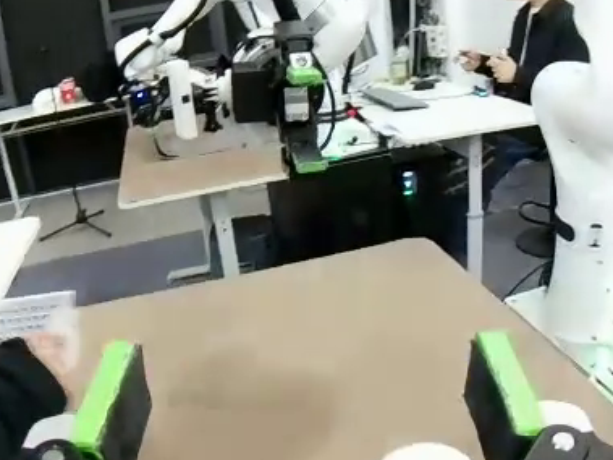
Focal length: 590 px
Q: Distance from the spot at pixel x=283, y=392 to the spot at pixel x=568, y=349, in millimetres?
A: 442 millimetres
Q: Quick one: depth of the spot at pixel x=568, y=349, in millimetres?
A: 784 millimetres
Q: I want to know how far the spot at pixel x=110, y=187 is from the camera. In millimetres, please.
A: 4654 millimetres
